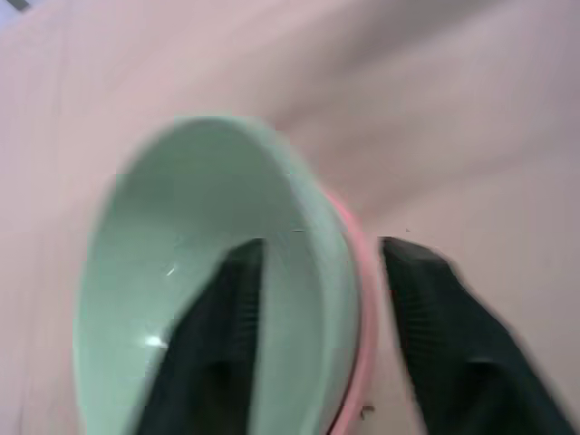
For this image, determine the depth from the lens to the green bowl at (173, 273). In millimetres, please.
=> 178 mm
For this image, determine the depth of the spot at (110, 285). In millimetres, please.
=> 174 mm
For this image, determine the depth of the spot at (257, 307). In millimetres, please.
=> 78 mm
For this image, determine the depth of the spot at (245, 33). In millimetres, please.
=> 285 mm
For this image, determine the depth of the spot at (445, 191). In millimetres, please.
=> 173 mm
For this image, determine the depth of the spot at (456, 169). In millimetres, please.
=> 176 mm
